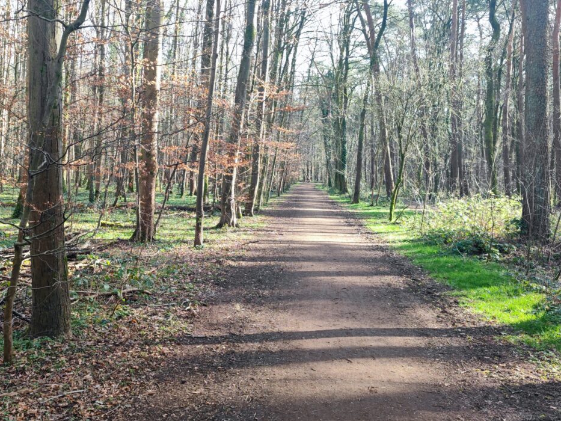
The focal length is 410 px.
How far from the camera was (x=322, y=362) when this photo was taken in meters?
5.10

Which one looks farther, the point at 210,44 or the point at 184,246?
the point at 210,44

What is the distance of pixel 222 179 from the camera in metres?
16.6

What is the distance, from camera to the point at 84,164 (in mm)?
3753

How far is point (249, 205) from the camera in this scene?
21109 millimetres

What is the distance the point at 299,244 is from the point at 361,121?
58.6 ft

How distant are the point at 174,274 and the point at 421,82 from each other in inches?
553

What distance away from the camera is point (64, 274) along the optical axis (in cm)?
512

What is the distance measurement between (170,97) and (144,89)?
4127 millimetres

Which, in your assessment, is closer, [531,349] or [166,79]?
[531,349]

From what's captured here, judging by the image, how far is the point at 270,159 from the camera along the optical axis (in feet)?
98.9

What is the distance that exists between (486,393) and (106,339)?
4.58m

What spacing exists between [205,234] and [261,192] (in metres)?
11.1

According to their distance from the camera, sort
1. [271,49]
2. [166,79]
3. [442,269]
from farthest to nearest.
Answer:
[271,49] → [166,79] → [442,269]

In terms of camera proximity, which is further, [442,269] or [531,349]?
[442,269]

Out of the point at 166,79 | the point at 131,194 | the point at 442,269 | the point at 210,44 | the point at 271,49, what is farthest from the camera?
the point at 131,194

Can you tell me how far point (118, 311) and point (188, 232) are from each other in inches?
337

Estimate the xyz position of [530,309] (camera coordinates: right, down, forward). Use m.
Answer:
(4.17, 1.66, 7.25)

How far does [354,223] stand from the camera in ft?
67.4

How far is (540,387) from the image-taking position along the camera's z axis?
15.7 feet

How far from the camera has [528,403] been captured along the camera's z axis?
439 centimetres

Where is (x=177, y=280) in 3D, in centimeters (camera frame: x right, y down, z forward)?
(-213, 145, 839)

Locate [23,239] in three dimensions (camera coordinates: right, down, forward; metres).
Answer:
(-2.65, 0.30, 4.06)
